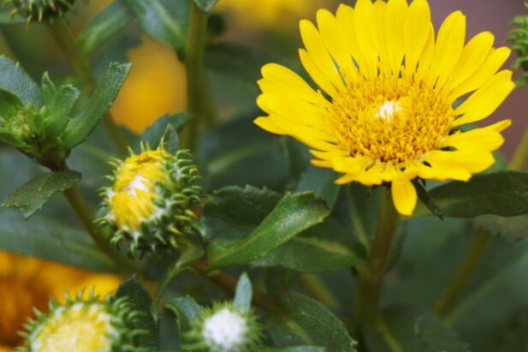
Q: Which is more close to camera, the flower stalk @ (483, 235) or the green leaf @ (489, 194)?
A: The green leaf is nearer the lens.
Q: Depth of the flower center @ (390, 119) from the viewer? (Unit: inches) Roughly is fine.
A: Close to 9 in.
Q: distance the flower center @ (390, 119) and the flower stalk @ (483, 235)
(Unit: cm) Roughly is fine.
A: My estimate is 4 cm.
